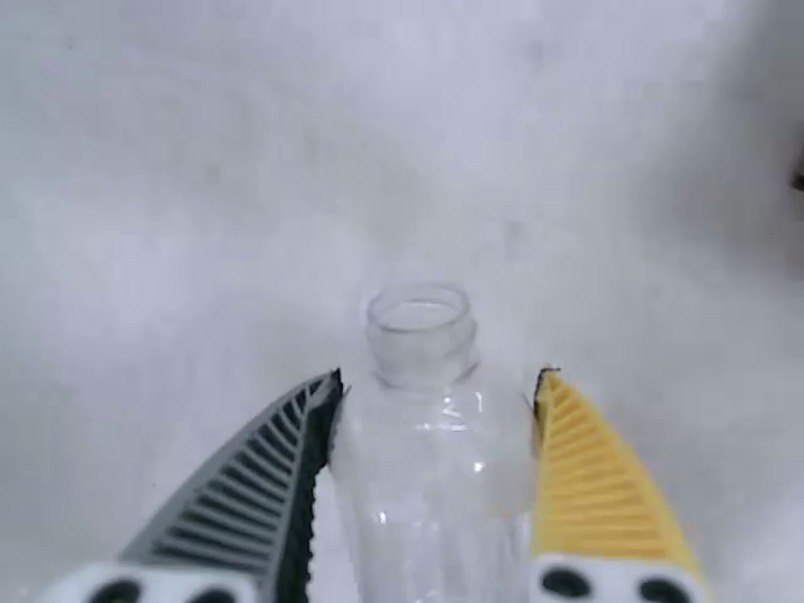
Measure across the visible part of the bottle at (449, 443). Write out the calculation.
Real span ≈ 4.0 cm
Endpoints: (333, 443), (530, 443)
Span in pixels = 530 − 333 = 197 px
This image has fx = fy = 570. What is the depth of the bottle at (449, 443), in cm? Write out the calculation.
Distance = focal length × real span / span in pixels = 570 × 4.0 / 197 = 11.6 cm
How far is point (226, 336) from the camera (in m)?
0.167
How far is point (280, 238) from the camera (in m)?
0.157
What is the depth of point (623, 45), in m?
0.141
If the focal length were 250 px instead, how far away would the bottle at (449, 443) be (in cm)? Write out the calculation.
Distance = focal length × real span / span in pixels = 250 × 4.0 / 197 = 5.1 cm
